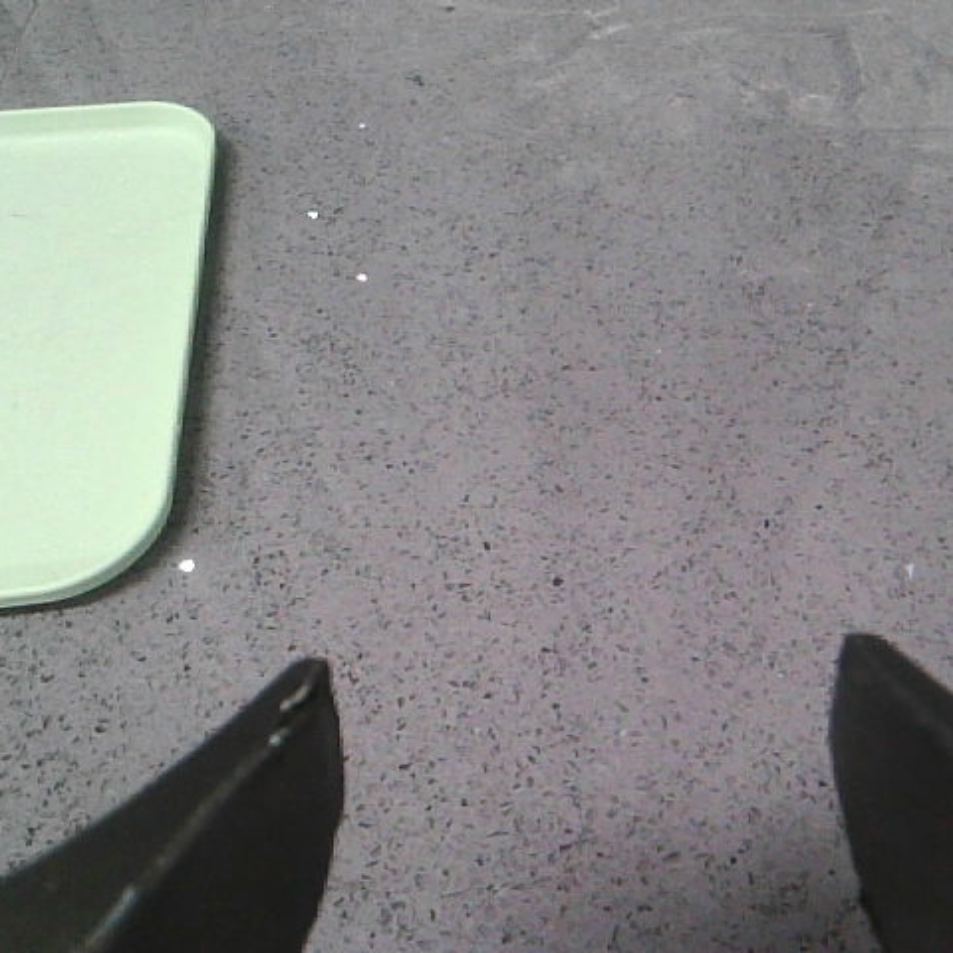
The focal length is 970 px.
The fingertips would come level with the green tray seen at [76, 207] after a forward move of 34 cm.
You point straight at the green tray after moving 22 cm to the left and 2 cm up.
